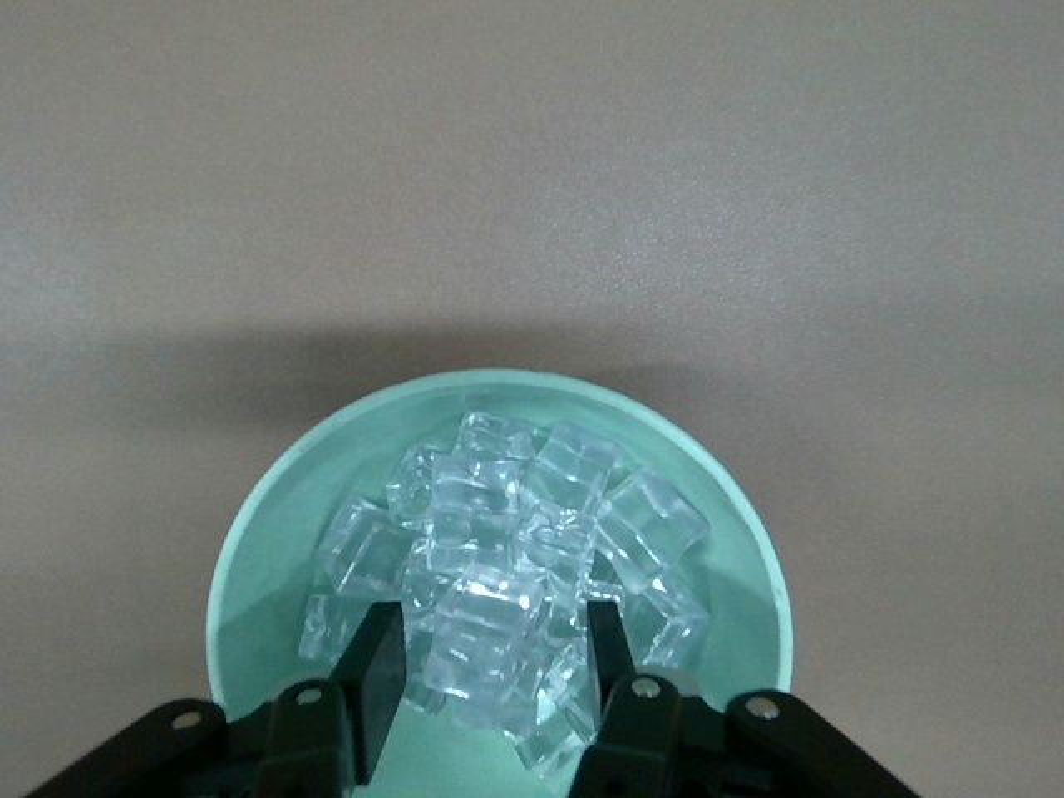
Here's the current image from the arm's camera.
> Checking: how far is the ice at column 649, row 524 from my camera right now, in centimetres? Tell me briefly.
The ice at column 649, row 524 sits 17.0 centimetres from the camera.
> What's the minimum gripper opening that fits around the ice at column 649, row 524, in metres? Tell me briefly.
Width-wise, the ice at column 649, row 524 comes in at 0.025 metres.
